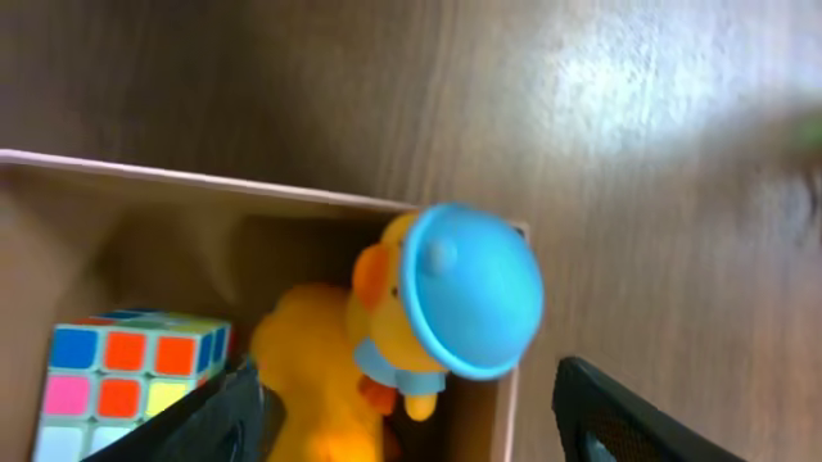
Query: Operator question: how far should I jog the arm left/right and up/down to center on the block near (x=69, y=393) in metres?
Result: Left 0.137 metres, then down 0.060 metres.
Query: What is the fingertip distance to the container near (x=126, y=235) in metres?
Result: About 0.201 metres.
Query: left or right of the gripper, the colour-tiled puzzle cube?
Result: Left.
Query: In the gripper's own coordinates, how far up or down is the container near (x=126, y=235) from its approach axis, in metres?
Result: Down 0.027 metres.
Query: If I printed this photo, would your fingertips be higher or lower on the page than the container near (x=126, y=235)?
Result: Lower.
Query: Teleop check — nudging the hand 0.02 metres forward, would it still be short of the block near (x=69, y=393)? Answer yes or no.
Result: Yes.
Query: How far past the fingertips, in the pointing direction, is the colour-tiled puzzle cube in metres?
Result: About 0.060 metres.
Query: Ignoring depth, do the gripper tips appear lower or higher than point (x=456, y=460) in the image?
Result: Higher.
